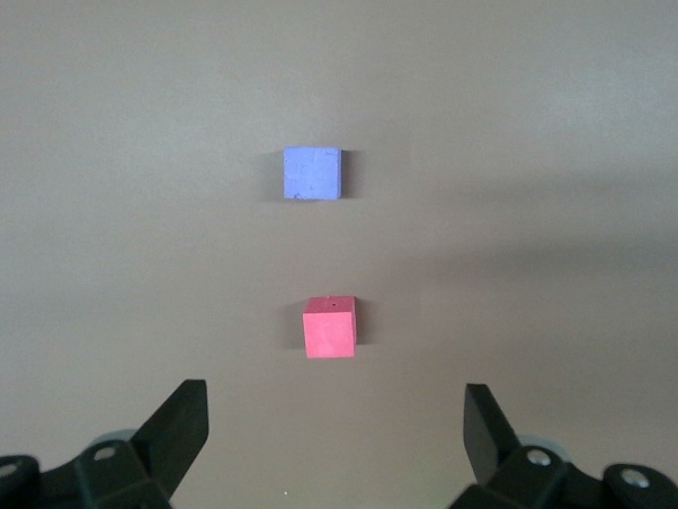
1. To open up space between the gripper and the pinkish-red cube at pixel (330, 328), which way should the gripper move sideways?
right
2. To withdraw sideways from the purple-blue cube at pixel (310, 173), should the gripper move to the left or to the right?
right
3. Should the pinkish-red cube at pixel (330, 328) go down or up in the frame in order to reach the purple-blue cube at pixel (310, 173)?
up
